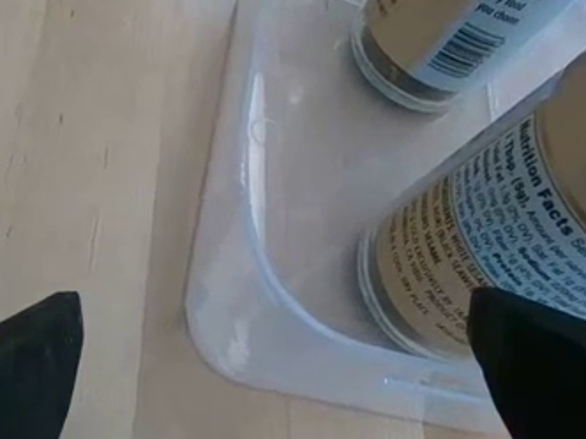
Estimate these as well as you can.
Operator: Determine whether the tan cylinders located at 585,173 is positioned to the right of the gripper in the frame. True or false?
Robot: true
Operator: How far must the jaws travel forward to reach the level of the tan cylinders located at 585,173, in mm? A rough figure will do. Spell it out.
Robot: eighteen millimetres
